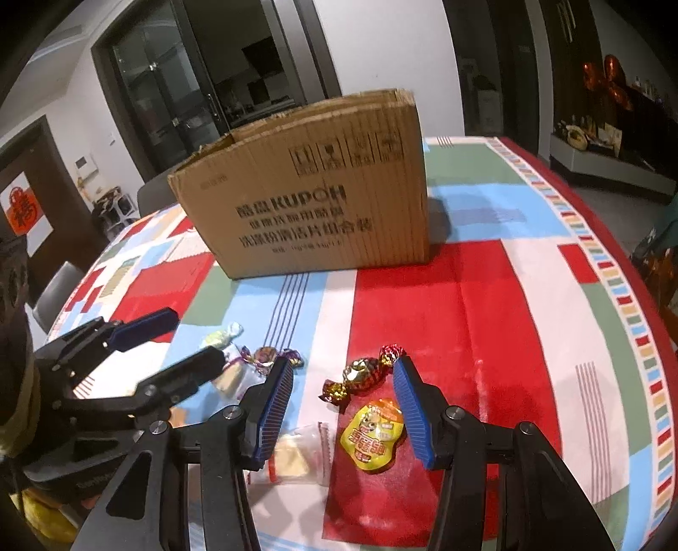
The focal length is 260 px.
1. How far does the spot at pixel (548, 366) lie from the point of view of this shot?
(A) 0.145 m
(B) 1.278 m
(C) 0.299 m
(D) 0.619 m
A
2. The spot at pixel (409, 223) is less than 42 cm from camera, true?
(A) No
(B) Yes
B
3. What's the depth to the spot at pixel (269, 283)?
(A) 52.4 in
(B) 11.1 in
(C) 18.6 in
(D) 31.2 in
B
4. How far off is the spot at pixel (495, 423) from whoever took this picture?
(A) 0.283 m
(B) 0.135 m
B
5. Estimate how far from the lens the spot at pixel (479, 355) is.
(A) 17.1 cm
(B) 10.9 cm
A
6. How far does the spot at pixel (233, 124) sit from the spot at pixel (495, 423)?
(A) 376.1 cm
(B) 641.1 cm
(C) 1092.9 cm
A
